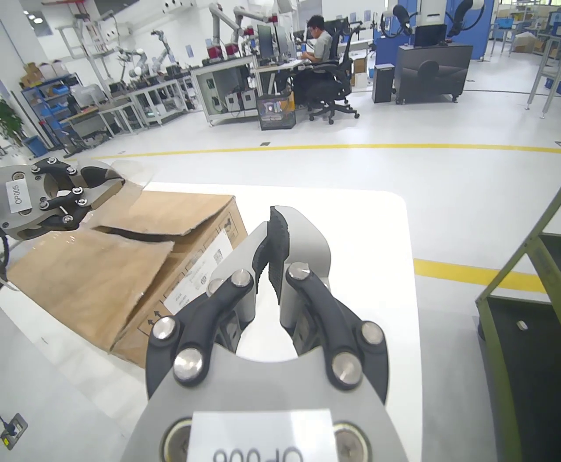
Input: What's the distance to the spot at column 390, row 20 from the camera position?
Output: 2.69 metres
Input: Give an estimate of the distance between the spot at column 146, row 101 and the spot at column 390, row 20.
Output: 4.84 metres
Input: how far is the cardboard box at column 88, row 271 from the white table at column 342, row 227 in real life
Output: 0.44 metres
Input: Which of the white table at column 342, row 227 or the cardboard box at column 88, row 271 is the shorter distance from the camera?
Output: the cardboard box
